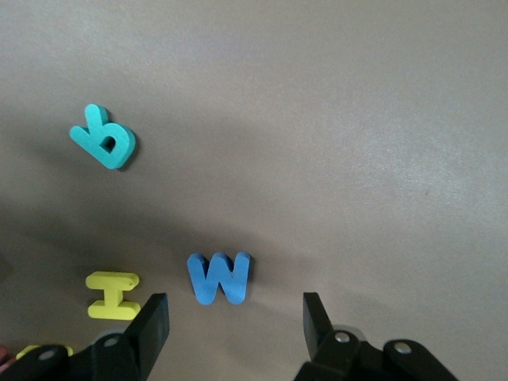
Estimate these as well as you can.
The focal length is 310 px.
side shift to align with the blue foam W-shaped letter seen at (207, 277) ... 1.9 centimetres to the left
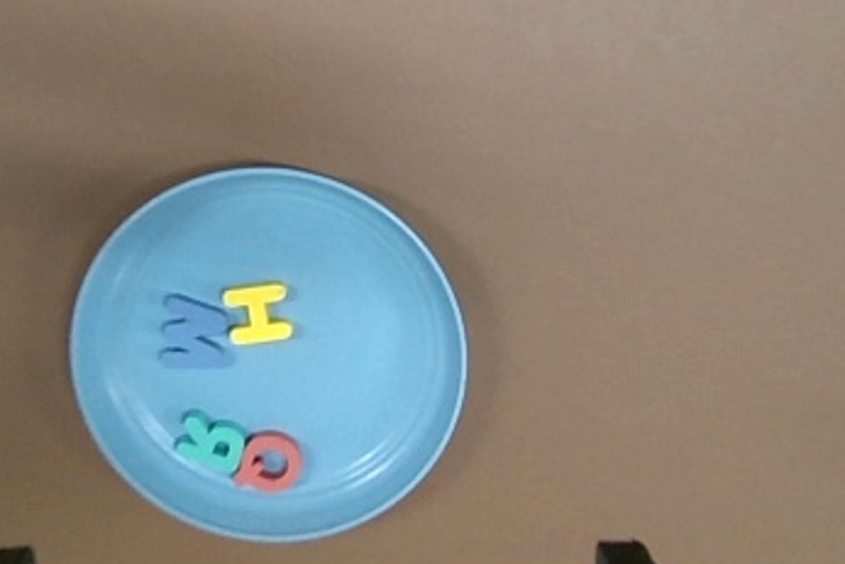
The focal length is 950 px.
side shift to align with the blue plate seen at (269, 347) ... 4.4 centimetres to the left
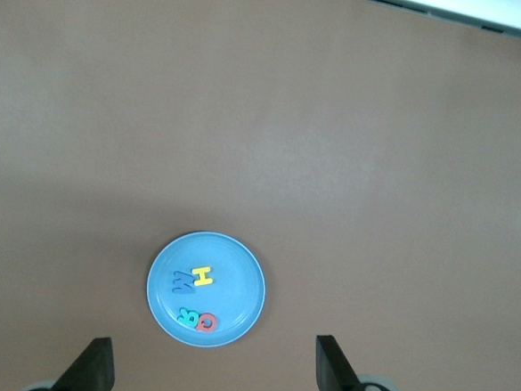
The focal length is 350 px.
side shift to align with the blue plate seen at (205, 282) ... 4.1 centimetres to the left
